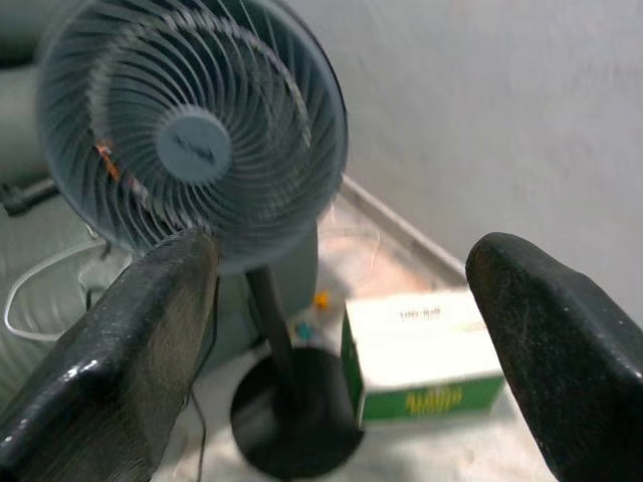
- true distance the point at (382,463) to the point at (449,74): 31.4 in
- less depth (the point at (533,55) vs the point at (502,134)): the point at (533,55)
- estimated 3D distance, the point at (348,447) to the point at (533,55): 31.5 in
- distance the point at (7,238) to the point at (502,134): 38.4 in
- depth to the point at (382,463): 32.2 in
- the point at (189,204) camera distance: 14.9 in
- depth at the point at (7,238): 30.9 in
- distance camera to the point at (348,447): 32.6 in
